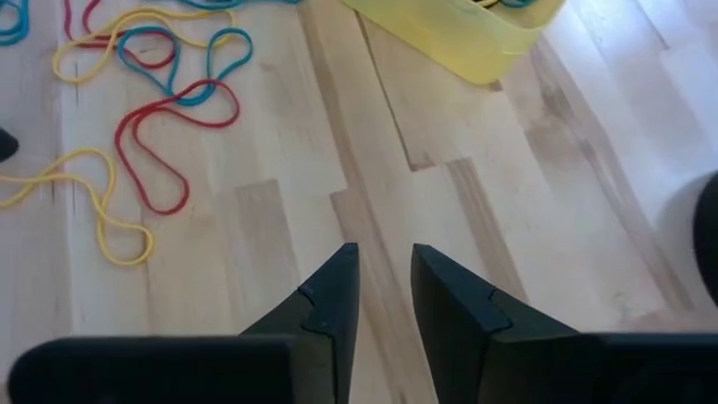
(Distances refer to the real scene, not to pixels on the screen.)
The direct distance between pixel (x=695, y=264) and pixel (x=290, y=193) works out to 26.7 cm.
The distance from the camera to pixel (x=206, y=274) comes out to 22.1 cm.
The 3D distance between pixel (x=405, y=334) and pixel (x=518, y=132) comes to 16.0 cm.
